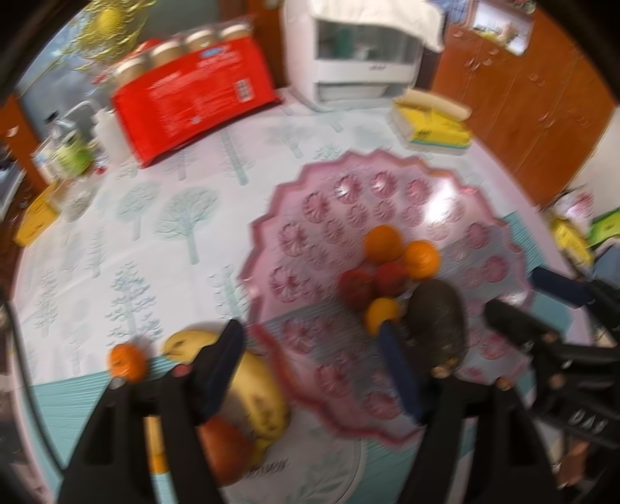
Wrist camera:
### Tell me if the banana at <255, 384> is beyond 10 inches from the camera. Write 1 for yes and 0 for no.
0

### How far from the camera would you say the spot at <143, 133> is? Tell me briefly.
About 10.9 inches from the camera.

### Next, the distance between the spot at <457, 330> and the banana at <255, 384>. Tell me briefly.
Roughly 6.5 inches.

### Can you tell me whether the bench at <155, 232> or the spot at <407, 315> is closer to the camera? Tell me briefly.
The spot at <407, 315>, I think.

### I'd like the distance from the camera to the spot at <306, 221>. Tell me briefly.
Somewhere near 8.6 inches.

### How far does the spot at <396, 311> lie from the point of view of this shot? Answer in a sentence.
I'd say 7.6 inches.

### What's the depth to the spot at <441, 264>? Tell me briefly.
About 9.4 inches from the camera.

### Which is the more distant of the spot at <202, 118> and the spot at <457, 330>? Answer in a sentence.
I'd go with the spot at <202, 118>.

